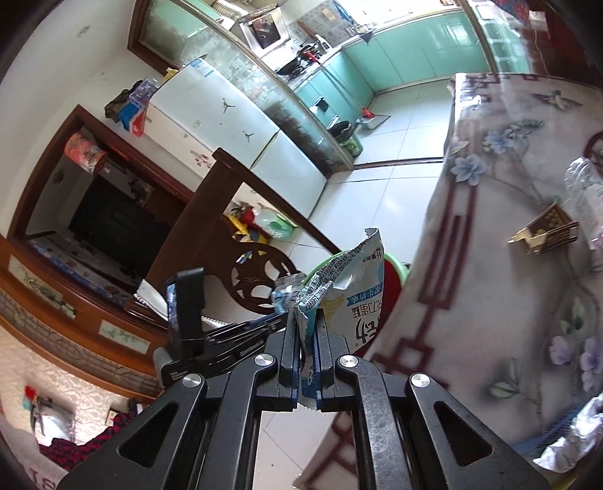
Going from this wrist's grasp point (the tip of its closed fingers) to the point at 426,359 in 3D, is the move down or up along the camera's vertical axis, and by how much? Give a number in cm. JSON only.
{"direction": "down", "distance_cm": 7.1}

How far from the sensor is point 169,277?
1.423 ft

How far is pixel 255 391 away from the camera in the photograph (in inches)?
2.63

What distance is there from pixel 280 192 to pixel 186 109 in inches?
34.57

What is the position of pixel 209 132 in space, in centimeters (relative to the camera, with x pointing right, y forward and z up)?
(-56.9, 120.3, 74.9)

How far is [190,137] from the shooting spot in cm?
119.6

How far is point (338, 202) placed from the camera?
65.05 inches

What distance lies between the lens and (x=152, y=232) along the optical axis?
292.7 centimetres

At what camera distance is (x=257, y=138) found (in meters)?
1.414

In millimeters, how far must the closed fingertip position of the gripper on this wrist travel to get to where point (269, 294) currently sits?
450

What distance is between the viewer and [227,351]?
0.613 feet

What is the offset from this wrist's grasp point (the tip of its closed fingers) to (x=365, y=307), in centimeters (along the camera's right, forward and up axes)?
(3.8, 0.9, 0.4)

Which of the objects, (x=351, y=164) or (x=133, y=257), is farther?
(x=133, y=257)

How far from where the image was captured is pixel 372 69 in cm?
188.4

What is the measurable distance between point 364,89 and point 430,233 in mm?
2604

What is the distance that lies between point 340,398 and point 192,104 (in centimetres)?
156.0

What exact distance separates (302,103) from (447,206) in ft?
4.833

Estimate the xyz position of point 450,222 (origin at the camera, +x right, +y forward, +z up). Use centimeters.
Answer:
(18.8, 25.2, 4.1)

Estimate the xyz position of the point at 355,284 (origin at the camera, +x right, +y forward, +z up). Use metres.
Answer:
(0.031, 0.133, -0.017)

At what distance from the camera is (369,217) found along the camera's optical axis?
4.555 feet

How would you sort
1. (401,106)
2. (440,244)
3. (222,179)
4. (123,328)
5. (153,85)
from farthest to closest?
1. (401,106)
2. (123,328)
3. (153,85)
4. (222,179)
5. (440,244)

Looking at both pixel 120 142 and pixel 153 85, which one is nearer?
pixel 153 85

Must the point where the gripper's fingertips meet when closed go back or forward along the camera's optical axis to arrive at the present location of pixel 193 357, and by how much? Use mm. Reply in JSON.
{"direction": "forward", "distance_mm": 47}

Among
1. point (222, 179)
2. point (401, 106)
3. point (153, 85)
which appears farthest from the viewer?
point (401, 106)

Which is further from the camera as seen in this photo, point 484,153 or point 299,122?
point 299,122

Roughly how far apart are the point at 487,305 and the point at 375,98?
281.9 cm

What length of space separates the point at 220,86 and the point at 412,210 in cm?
143.2
